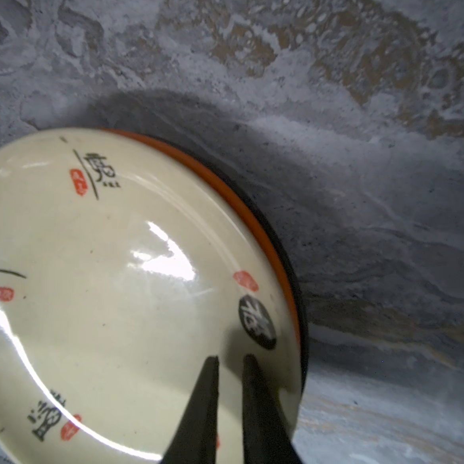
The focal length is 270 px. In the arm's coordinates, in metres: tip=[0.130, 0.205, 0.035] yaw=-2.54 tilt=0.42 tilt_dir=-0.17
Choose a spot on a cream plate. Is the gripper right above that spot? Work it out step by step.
Cream plate: pixel (95, 249)
Where the gripper would land: (232, 359)
Gap right in the picture ≈ -0.064 m
Gap up in the picture ≈ 0.033 m
Picture right, in the arm's axes = (cos(yaw), sin(yaw)) = (cos(-2.54), sin(-2.54)) = (-0.824, -0.566)
Picture up, in the arm's axes = (-sin(yaw), cos(yaw)) = (0.566, -0.824)
Move = gap right * picture right + gap up * picture up = -0.064 * (-0.824, -0.566) + 0.033 * (0.566, -0.824) = (0.071, 0.009) m
Goal = tip + move = (0.130, 0.205) + (0.071, 0.009) = (0.201, 0.214) m
Distance to move = sqrt(0.071^2 + 0.009^2) = 0.072 m
Lined up (within 0.02 m)? 0.072 >= 0.02, so no
